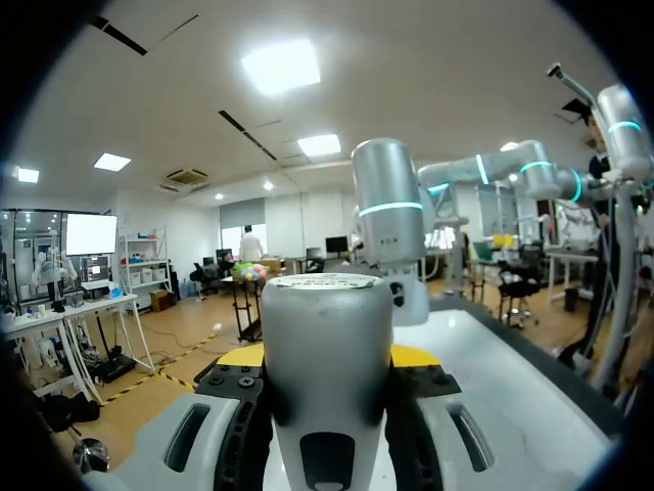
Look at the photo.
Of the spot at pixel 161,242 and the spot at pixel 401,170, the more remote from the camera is the spot at pixel 161,242.
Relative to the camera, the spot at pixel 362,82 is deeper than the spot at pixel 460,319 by 1.11 m.
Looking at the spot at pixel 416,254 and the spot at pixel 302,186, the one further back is the spot at pixel 302,186.
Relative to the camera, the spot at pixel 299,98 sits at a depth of 1.91 m.
